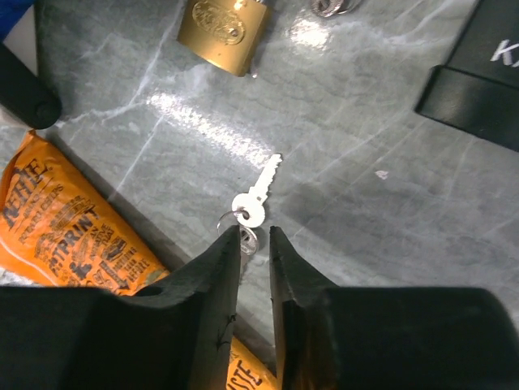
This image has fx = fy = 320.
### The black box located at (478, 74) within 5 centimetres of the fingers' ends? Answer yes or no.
no

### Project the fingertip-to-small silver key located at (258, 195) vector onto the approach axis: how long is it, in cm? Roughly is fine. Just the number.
3

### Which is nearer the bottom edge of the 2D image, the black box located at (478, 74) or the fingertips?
the fingertips

